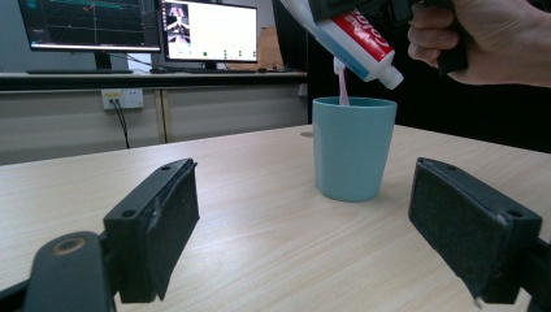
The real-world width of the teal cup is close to 7.4 cm.
